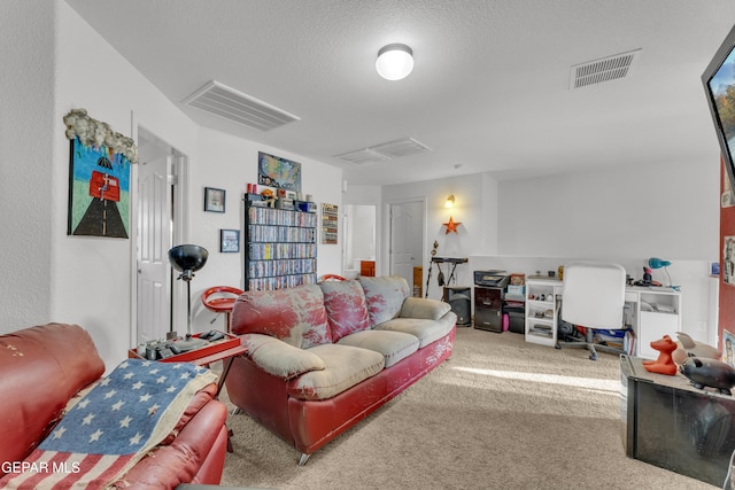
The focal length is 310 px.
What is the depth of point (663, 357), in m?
1.814
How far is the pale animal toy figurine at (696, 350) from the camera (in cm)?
192.4
